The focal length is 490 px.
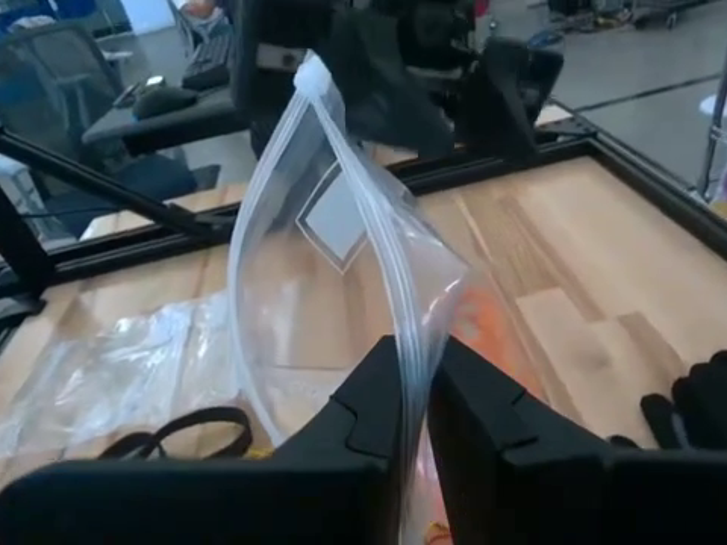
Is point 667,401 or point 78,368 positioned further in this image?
point 78,368

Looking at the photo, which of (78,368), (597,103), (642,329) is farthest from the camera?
(597,103)

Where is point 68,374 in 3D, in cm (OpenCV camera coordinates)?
(-29.2, 10.1, 48.6)

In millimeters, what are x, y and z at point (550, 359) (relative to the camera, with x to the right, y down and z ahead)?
(144, 67, 377)

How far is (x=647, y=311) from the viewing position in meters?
0.395

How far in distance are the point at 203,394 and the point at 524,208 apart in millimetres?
389

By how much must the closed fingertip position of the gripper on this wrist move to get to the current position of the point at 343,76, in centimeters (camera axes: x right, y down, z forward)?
(-2.1, -11.0, 12.1)

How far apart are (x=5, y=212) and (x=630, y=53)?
12.086 ft

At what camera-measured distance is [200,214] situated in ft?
2.127

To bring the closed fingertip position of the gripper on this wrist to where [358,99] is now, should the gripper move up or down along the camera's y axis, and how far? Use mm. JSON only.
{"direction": "up", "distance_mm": 99}

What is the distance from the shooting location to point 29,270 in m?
0.624

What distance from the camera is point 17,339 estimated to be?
0.559 meters

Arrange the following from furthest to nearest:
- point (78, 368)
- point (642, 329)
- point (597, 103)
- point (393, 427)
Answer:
point (597, 103) > point (78, 368) > point (642, 329) > point (393, 427)

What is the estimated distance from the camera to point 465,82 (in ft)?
0.858

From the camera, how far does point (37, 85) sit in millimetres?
2107

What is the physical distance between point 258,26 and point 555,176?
469 mm

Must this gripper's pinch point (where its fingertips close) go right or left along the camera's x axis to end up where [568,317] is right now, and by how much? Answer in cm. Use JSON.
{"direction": "right", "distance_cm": 16.0}

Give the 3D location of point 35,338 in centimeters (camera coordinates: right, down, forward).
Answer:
(-36.9, 7.4, 55.2)

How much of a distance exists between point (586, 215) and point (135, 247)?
55.1cm

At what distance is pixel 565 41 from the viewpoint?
3728 millimetres

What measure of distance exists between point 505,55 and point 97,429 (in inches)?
16.54

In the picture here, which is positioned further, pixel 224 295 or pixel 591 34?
pixel 591 34

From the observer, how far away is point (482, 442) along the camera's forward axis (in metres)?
0.068

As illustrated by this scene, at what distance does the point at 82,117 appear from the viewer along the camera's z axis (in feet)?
7.228

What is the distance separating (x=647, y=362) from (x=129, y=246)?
0.620 meters

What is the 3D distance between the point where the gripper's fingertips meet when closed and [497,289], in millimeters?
362

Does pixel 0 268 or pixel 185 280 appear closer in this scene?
pixel 185 280
